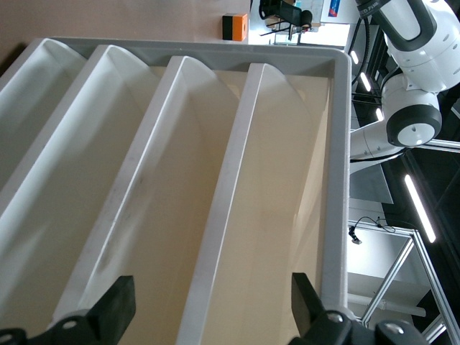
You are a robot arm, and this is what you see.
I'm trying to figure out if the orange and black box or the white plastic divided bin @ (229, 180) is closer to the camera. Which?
the white plastic divided bin
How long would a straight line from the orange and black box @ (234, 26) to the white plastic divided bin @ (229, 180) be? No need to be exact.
about 83 centimetres
